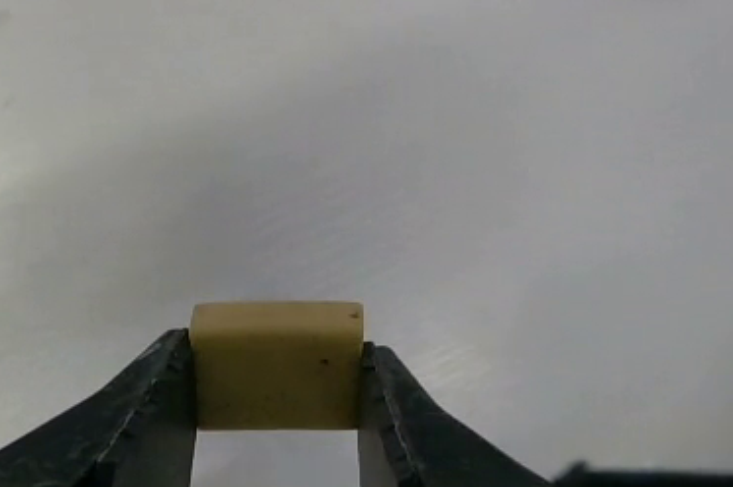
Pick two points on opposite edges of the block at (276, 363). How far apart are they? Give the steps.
Actual size ≈ 2.4 cm
Endpoints: (276, 303), (276, 429)
Size in the image = 429 − 303 = 126 px
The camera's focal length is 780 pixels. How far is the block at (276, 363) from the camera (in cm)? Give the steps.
Distance from the camera = focal length × actual size ÷ size in the image = 780 × 2.4 ÷ 126 = 14.9 cm
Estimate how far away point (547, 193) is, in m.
0.274
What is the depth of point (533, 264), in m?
0.273
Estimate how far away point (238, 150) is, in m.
0.236
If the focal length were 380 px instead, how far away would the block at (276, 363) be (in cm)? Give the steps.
Distance from the camera = focal length × actual size ÷ size in the image = 380 × 2.4 ÷ 126 = 7.2 cm
